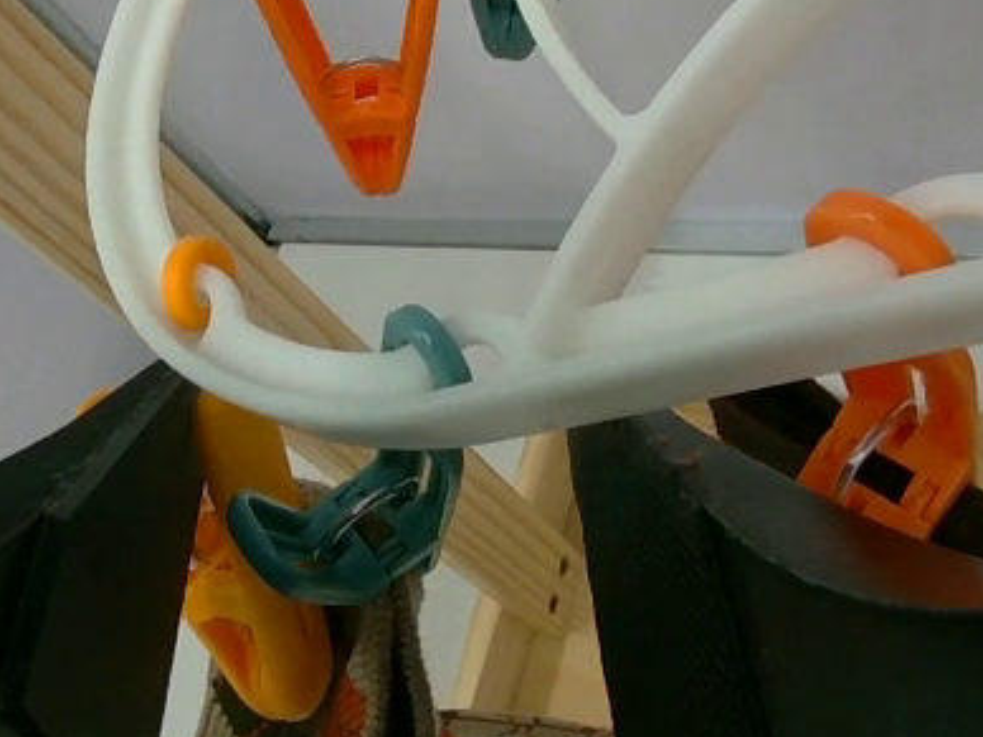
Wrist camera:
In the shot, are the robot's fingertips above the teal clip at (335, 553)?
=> yes
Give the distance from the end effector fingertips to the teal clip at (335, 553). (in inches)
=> about 1.2 in
